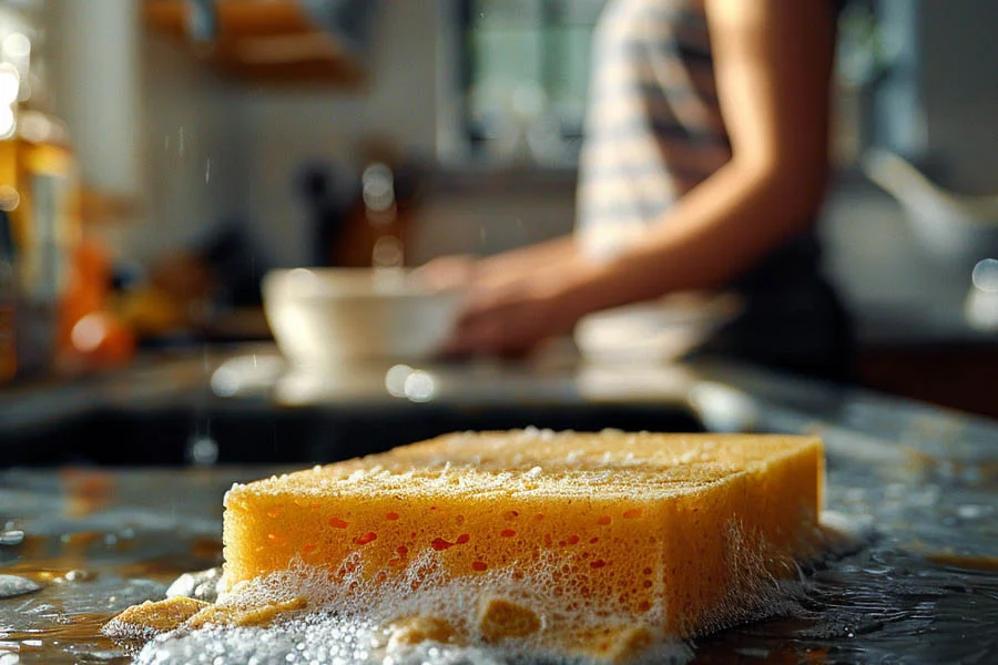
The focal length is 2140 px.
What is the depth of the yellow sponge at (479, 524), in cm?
51.8
